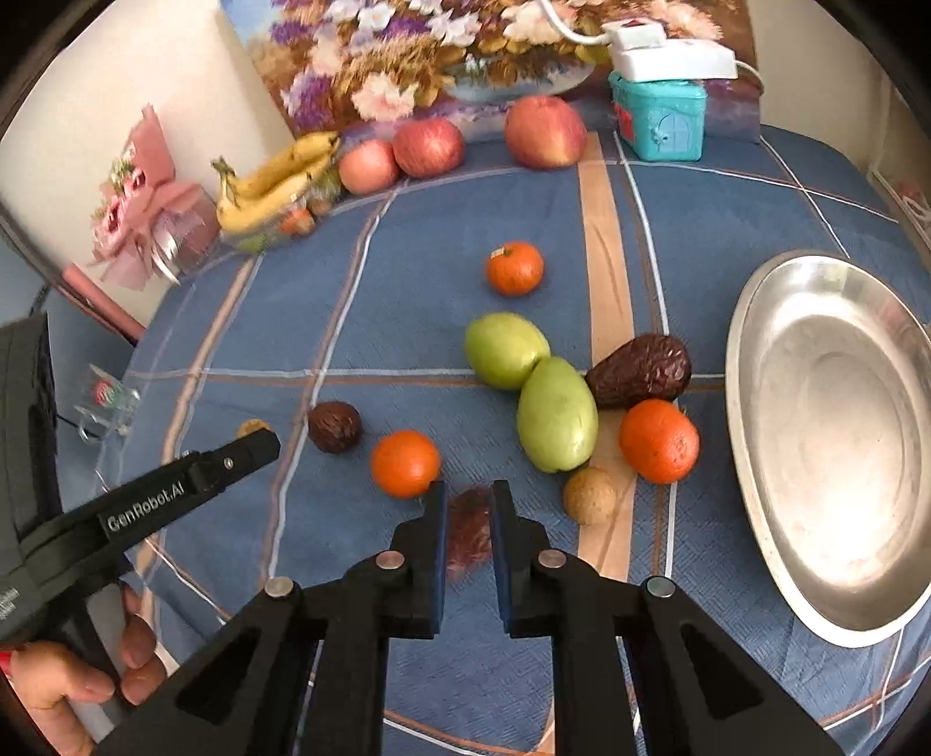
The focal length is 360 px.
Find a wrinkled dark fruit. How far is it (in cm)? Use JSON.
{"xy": [334, 423], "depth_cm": 20.7}
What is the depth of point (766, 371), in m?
0.15
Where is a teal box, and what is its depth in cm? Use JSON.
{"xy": [674, 132], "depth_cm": 21.5}
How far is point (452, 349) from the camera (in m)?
0.23
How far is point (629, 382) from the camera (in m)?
0.16
